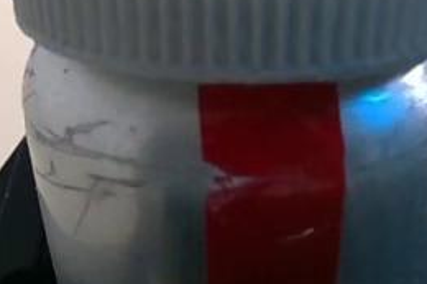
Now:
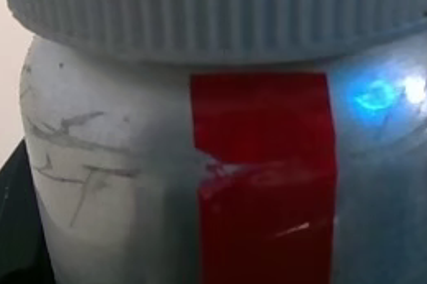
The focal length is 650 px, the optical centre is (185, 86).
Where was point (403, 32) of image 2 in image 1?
on the gripper
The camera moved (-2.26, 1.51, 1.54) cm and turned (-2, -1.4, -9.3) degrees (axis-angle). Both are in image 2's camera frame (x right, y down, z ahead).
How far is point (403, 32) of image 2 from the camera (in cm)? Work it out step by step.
Same point in image 1: it moves with the camera, so can't triangulate
Estimated depth ≈ 6.6 cm
